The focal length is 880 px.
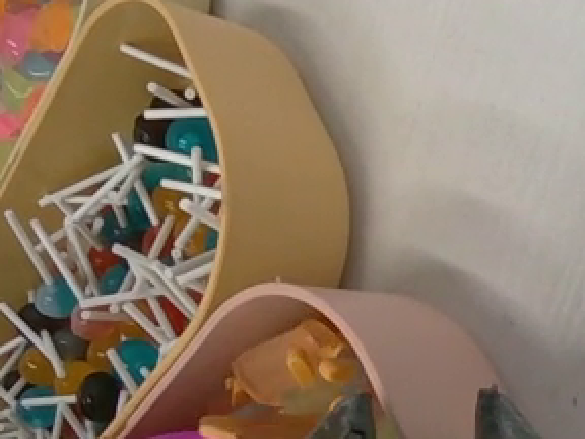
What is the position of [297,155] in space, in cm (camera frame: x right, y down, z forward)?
(0.2, -1.5, 21.3)

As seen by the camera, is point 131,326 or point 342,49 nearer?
point 342,49

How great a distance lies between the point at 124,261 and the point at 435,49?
12.9cm

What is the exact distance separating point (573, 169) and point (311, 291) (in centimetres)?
5.9

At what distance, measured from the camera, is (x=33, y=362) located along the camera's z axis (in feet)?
1.000

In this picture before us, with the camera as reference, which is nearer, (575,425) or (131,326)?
(575,425)

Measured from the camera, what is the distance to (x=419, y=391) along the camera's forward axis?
0.528 feet

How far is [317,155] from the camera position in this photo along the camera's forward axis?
8.60 inches

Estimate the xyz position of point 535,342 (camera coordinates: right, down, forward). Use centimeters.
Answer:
(5.1, 2.6, 17.9)

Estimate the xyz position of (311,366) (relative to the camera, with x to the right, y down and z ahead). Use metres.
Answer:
(0.004, 0.030, 0.177)

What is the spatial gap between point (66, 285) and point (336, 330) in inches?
5.59

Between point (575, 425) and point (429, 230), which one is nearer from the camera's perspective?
point (575, 425)

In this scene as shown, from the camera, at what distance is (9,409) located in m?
0.336

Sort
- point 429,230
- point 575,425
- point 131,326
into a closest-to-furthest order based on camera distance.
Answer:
point 575,425 < point 429,230 < point 131,326

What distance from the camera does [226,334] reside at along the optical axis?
19.7 cm

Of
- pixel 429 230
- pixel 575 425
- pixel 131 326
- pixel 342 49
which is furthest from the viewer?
pixel 131 326

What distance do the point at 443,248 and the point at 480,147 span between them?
0.025m

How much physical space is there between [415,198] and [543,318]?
0.156ft

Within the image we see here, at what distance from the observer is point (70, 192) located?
292 mm

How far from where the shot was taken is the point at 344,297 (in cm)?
17.8

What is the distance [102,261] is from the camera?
29.1cm

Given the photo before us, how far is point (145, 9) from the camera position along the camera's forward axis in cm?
24.0

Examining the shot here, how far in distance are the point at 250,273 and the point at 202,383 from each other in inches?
1.22
